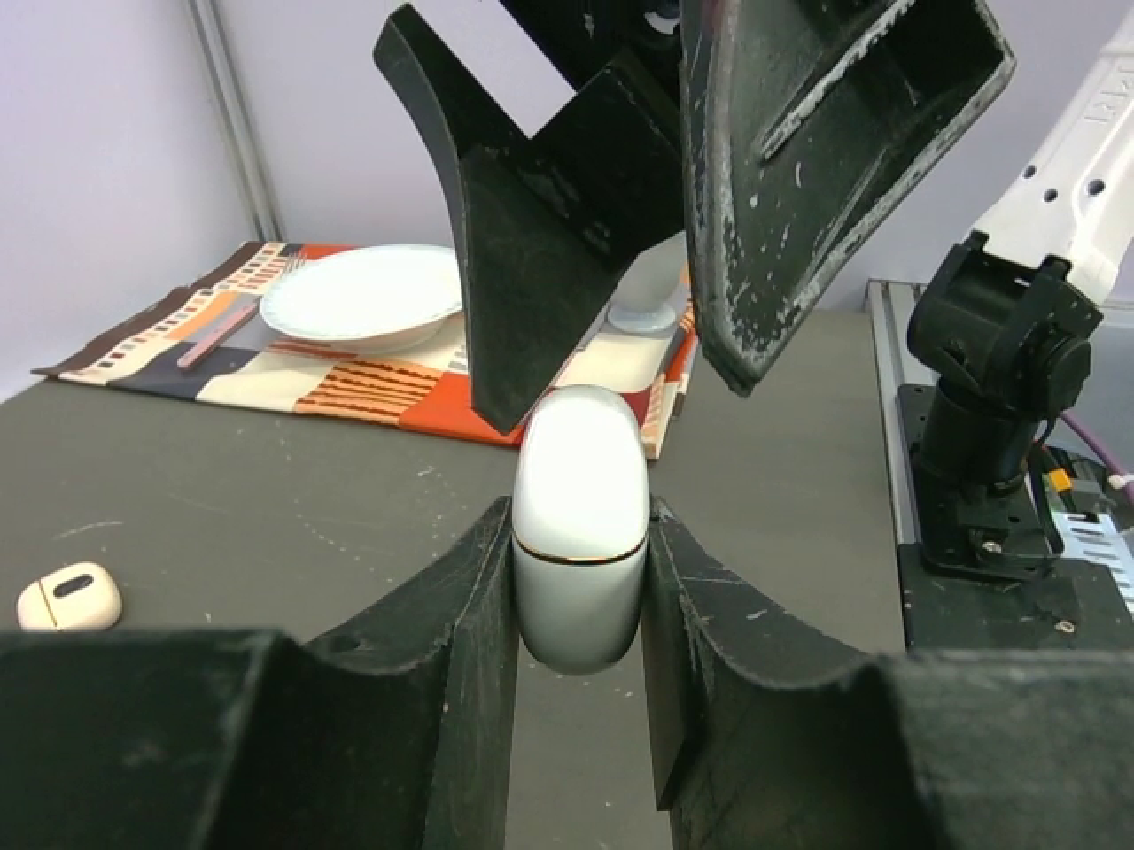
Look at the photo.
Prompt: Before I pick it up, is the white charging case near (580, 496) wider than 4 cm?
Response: Nope.

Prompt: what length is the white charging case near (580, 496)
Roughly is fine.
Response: 5 cm.

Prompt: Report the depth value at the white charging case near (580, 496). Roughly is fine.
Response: 11 cm.

